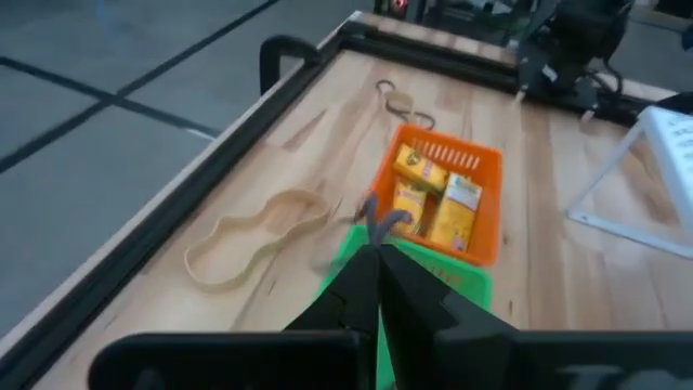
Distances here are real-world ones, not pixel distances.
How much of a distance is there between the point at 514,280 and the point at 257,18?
2962 mm

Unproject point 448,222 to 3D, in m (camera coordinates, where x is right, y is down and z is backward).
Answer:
(0.096, 0.023, -0.335)

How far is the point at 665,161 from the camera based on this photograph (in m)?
0.258

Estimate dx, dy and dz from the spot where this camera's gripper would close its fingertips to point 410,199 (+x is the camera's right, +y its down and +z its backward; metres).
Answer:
(0.052, -0.017, -0.243)

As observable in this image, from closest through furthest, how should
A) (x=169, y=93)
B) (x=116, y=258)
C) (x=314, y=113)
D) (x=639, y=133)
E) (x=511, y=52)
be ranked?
(x=116, y=258) → (x=639, y=133) → (x=314, y=113) → (x=511, y=52) → (x=169, y=93)

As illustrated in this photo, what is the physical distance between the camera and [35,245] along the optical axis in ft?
4.061

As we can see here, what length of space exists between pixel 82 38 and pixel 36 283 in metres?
1.859

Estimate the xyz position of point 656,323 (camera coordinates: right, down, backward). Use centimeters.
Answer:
(28.0, 11.3, -31.4)

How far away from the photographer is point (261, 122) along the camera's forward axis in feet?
1.422

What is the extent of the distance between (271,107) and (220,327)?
11.36 inches

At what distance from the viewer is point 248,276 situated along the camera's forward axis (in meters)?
0.302

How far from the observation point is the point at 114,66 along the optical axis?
206.7 centimetres

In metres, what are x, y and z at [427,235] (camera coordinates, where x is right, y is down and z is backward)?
(0.074, 0.035, -0.332)

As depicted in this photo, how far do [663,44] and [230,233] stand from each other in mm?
4220

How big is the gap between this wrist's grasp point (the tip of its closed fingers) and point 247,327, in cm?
20.2

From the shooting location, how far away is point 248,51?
2.362 meters

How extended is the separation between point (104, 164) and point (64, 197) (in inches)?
8.49

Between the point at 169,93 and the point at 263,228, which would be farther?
the point at 169,93

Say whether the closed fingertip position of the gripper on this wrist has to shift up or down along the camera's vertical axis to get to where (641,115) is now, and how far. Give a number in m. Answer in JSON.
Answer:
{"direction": "up", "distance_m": 0.093}

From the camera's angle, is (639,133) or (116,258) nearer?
(116,258)

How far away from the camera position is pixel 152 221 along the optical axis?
1.016ft

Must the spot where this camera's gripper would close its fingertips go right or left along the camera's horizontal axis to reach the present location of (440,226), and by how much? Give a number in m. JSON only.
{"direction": "right", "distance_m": 0.076}

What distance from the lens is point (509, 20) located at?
103.18 inches

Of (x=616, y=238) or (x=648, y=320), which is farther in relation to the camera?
(x=616, y=238)

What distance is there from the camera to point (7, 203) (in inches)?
52.99

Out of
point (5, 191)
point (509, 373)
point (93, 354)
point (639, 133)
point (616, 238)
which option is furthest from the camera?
point (5, 191)

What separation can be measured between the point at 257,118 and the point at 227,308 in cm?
24.3
